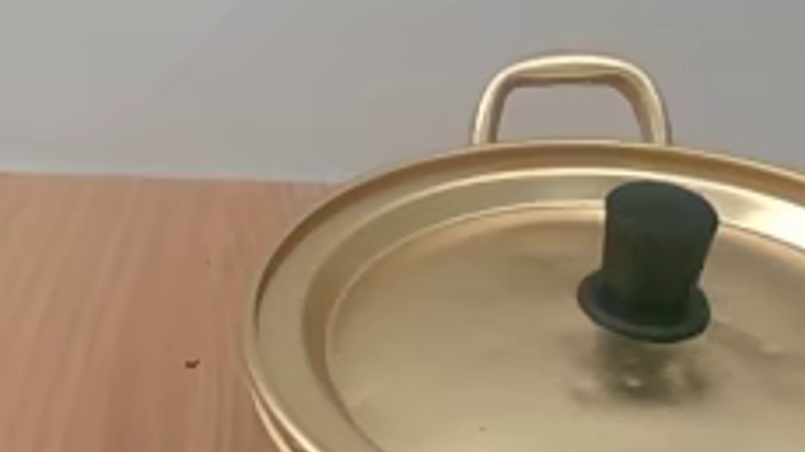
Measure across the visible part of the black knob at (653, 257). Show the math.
Actual size ≈ 3.2 cm
Endpoints: (637, 339), (668, 184)
Apparent size = sqrt((668 - 637)^2 + (339 - 184)^2) = 158 px
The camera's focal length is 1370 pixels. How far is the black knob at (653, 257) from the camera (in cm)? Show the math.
Depth = focal length * actual size / apparent size = 1370 * 3.2 / 158 = 27.7 cm
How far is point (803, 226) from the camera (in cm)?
33.4
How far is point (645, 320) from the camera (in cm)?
27.6
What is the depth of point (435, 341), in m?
0.282
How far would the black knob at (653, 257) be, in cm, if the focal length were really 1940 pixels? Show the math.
Depth = focal length * actual size / apparent size = 1940 * 3.2 / 158 = 39.3 cm
